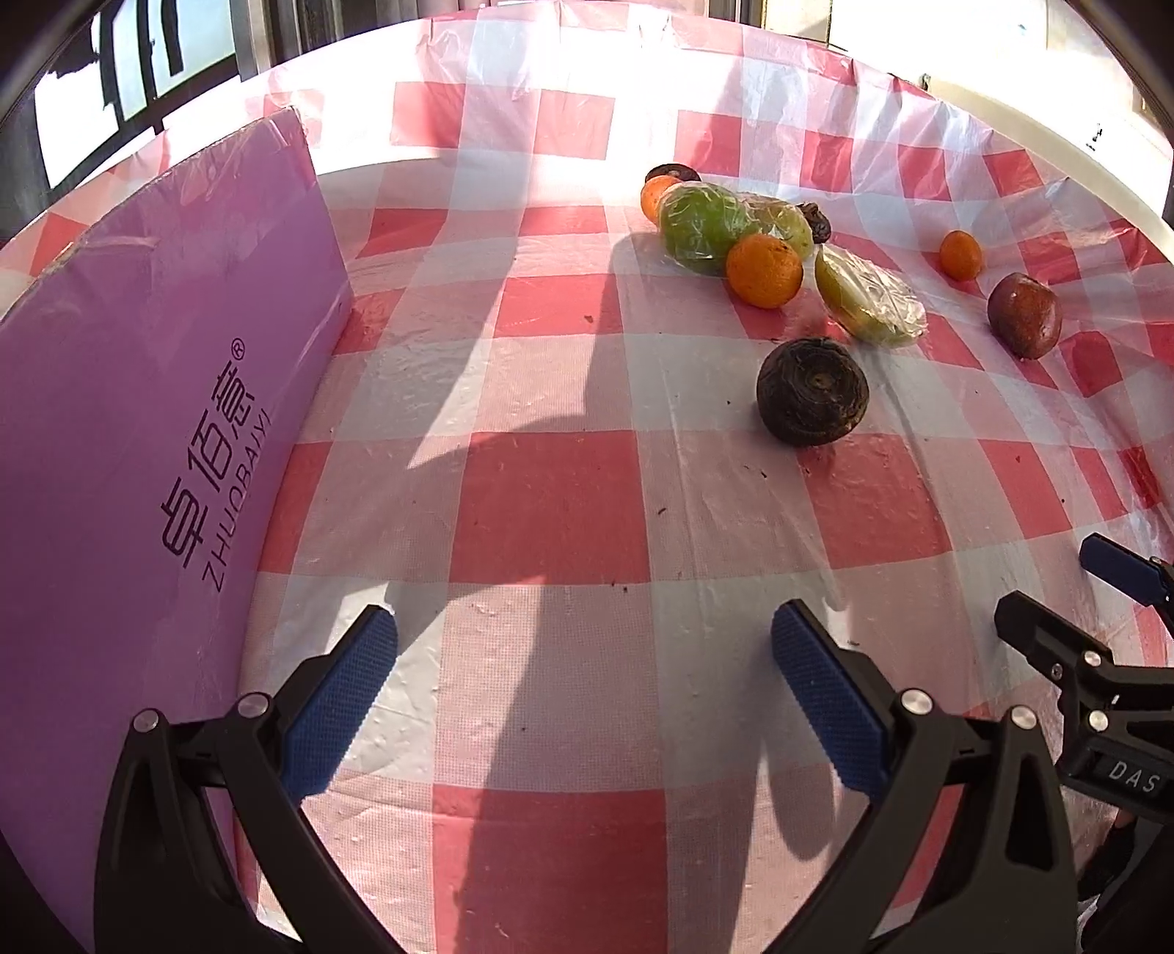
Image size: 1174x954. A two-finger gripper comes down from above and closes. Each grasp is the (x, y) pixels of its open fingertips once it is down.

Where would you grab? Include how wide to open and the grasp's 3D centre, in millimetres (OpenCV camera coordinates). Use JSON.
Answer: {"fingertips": [[730, 371], [877, 451]], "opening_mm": 63, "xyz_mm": [81, -27, 151]}

